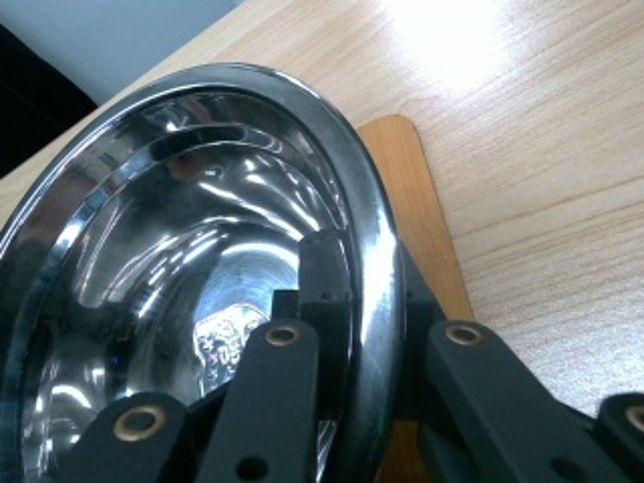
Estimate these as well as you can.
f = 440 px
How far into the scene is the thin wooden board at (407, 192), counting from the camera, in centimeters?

approx. 14.6cm

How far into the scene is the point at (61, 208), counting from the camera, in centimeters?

approx. 17.8cm

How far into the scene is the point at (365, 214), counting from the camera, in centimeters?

approx. 8.6cm

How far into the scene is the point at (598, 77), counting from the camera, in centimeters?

approx. 13.4cm

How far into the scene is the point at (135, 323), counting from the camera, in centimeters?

approx. 17.8cm

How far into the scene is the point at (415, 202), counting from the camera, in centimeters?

approx. 14.2cm

